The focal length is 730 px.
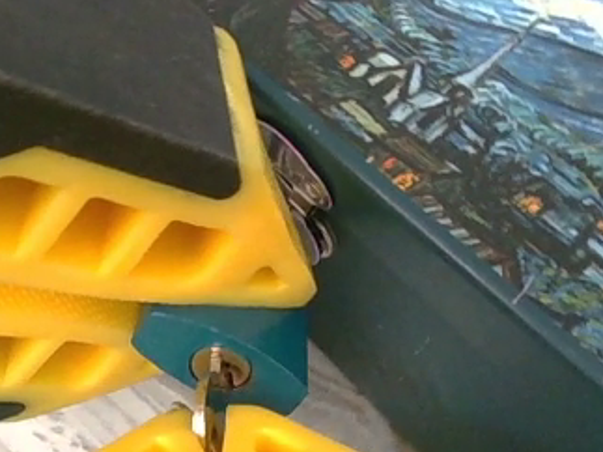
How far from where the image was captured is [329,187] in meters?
0.117

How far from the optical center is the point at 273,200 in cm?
8.9

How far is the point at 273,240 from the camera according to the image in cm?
9.5

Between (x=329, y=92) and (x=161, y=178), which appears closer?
(x=161, y=178)

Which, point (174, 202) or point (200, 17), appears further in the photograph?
point (200, 17)

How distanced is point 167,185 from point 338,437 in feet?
0.348

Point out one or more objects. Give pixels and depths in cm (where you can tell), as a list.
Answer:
- box [577, 8]: 13.1 cm
- key [206, 404]
- padlock [251, 353]: 10.3 cm

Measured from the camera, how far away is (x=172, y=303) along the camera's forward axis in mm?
95

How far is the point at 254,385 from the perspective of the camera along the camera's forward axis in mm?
108

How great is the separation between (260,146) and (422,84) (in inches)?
1.54

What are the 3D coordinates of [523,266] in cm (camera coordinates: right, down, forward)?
(2.9, 0.5, 10.2)

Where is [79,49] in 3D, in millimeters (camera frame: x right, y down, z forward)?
(-22, -17, 69)

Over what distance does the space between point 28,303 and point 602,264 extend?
0.245ft

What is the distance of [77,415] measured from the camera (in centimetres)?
16.3

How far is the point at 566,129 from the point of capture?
116 millimetres

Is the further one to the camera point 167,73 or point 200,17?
point 200,17

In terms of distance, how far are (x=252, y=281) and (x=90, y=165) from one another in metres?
0.038

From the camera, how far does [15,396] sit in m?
0.097
